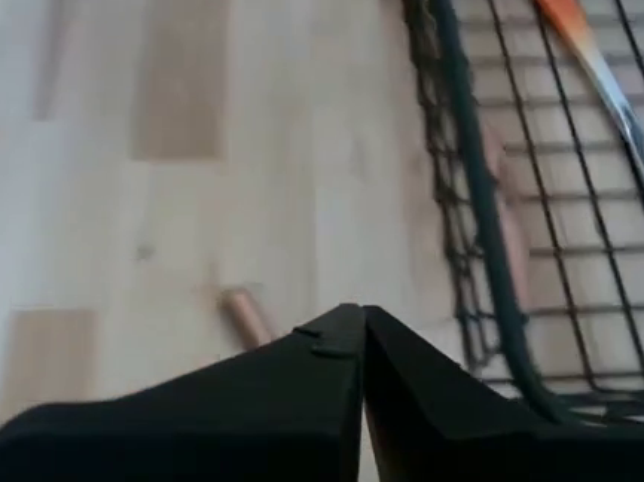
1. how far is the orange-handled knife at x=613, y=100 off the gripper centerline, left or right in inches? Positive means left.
-5.8
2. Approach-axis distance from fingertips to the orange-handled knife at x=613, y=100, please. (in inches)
6.7
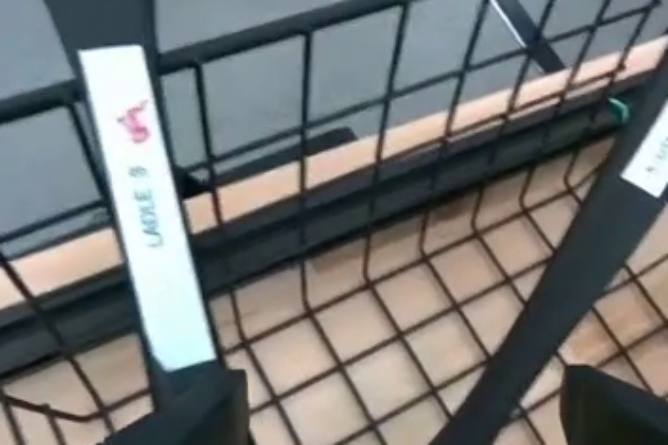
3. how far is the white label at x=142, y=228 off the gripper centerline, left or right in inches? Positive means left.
+2.2
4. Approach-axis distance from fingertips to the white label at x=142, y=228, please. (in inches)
1.2
